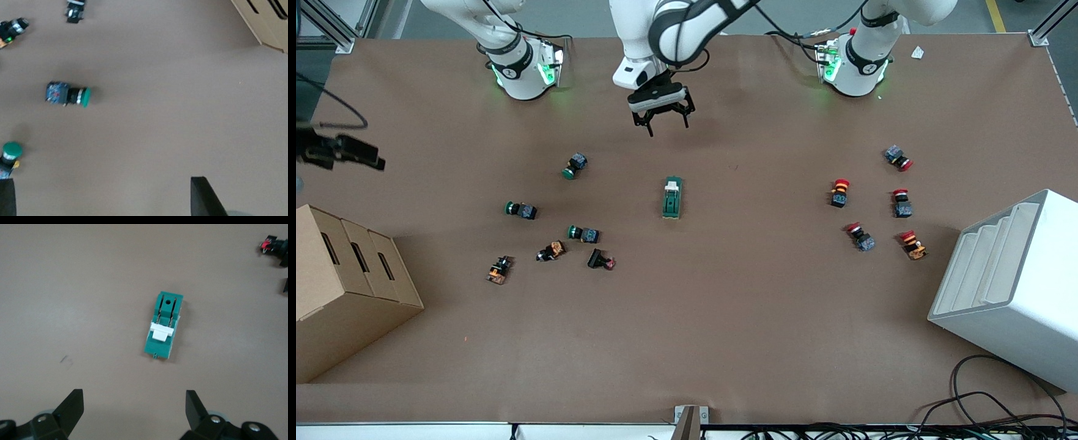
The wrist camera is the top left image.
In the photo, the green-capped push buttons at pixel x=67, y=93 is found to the left of the gripper.
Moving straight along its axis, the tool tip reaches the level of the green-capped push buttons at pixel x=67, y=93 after 15.4 in.
